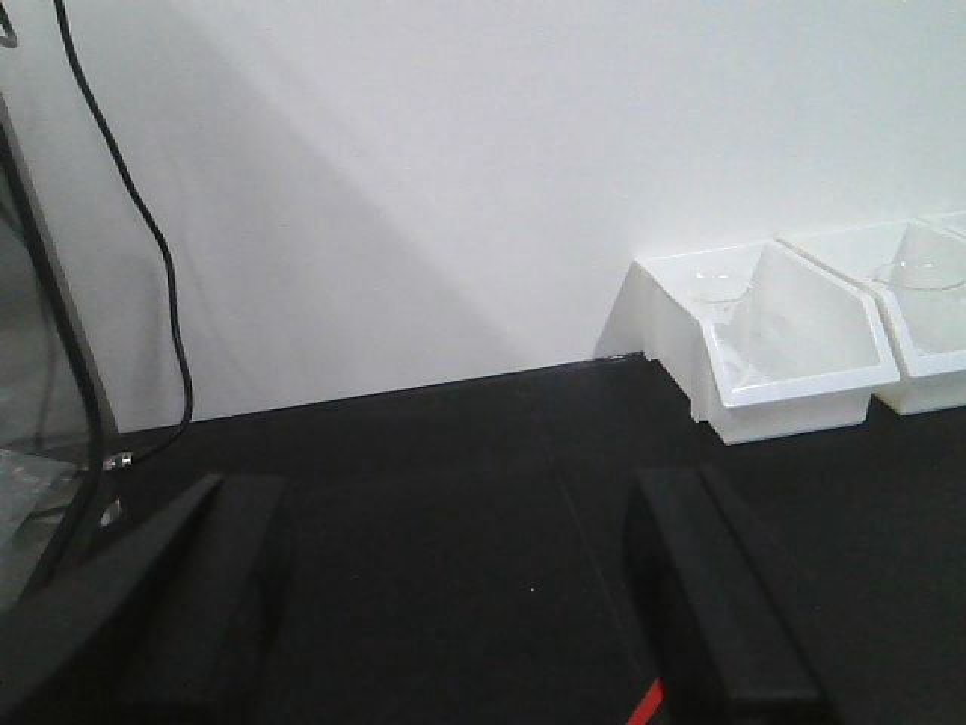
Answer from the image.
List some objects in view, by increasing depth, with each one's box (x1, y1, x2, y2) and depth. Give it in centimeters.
- white plastic bin: [637, 240, 898, 444]; 78.7 cm
- white plastic bin: [786, 221, 966, 414]; 80.2 cm

